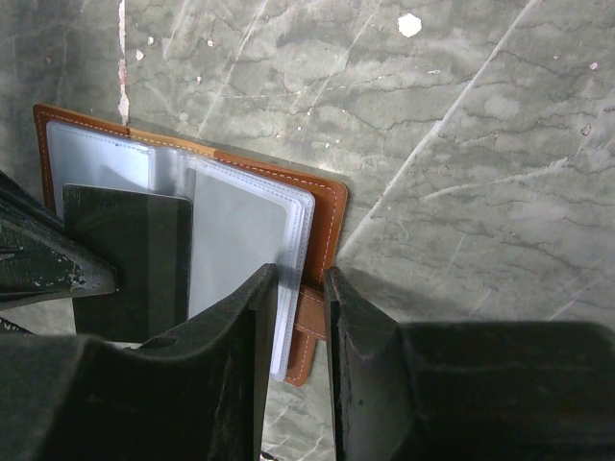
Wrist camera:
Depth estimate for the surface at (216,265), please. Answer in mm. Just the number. 170
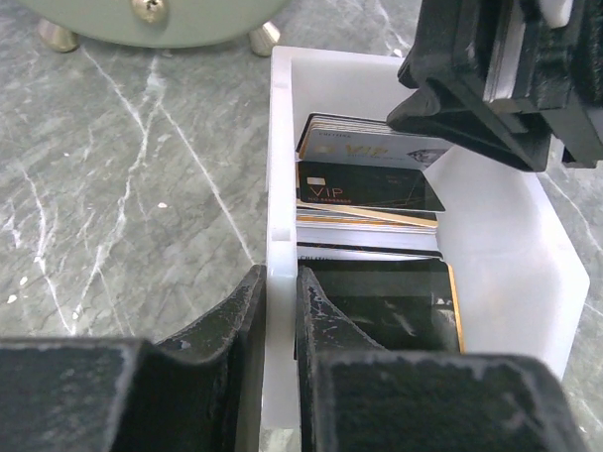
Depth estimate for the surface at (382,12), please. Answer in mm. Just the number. 367
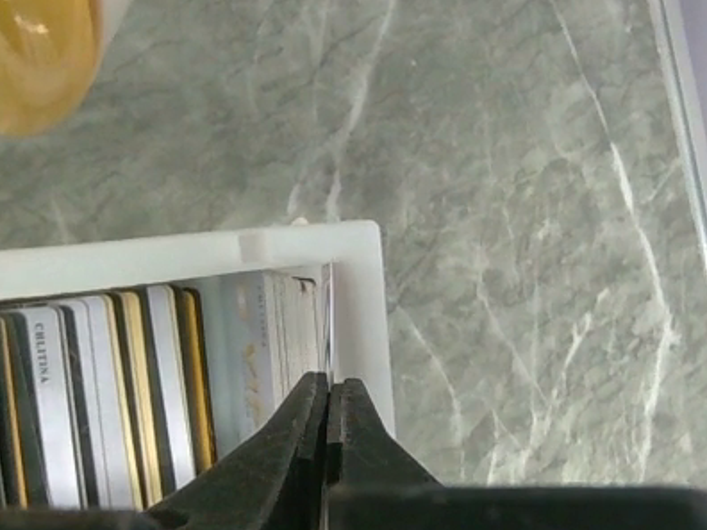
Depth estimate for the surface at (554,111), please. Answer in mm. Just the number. 306
